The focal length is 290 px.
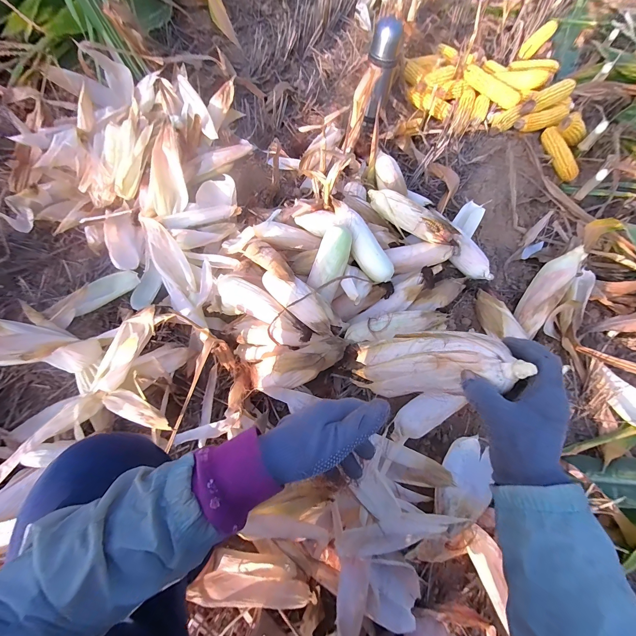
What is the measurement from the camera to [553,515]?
0.761ft

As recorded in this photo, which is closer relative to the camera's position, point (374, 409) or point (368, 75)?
point (374, 409)

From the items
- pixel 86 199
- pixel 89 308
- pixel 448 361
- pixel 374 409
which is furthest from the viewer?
pixel 86 199

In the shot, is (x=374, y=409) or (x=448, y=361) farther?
(x=448, y=361)

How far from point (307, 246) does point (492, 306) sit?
475 millimetres

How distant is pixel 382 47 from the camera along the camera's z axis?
89.2 centimetres

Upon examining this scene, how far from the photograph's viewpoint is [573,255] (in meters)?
0.69

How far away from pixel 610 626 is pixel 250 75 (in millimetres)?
1570

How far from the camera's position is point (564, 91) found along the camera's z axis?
40.39 inches

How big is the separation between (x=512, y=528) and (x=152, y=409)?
21.98 inches

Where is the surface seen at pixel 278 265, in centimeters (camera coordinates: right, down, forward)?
(-8.6, -11.2, 63.3)

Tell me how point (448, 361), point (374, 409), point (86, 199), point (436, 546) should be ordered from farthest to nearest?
point (86, 199), point (436, 546), point (448, 361), point (374, 409)

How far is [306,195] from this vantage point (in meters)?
0.95

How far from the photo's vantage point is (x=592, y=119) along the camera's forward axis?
3.754ft

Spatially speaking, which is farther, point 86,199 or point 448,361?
point 86,199

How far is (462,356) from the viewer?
0.997 ft

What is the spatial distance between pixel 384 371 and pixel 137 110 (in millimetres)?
927

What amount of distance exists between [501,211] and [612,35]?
1034 millimetres

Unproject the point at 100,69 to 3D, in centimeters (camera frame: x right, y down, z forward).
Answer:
(-60.7, -69.5, 82.4)

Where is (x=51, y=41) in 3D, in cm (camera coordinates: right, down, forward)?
(-84.7, -87.8, 93.7)

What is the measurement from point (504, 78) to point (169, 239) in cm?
128.8

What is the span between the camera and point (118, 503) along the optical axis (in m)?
0.23

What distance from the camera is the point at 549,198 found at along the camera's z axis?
96.1 cm
